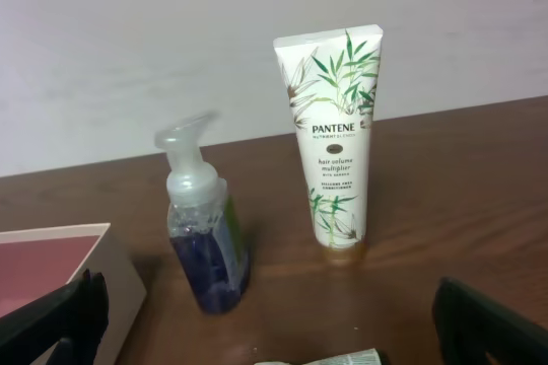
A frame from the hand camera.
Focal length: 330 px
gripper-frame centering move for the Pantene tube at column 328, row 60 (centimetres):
4 right, then 5 up
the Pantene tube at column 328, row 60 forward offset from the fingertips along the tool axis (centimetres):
17
